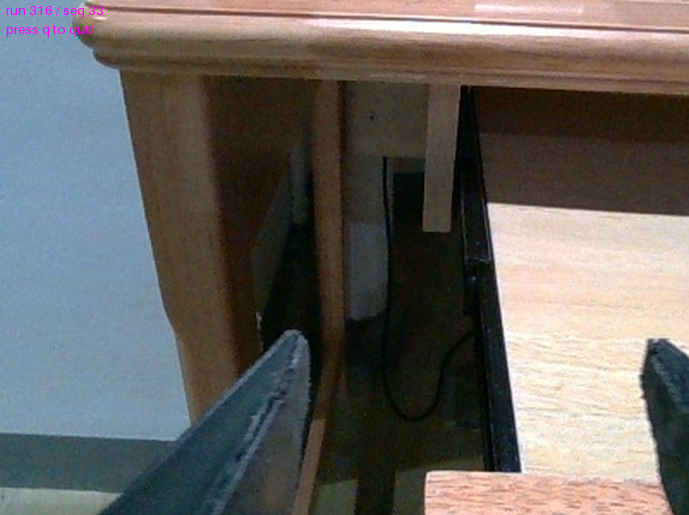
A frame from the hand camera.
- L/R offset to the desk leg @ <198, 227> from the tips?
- For the desk leg @ <198, 227>: 11.1 cm left.
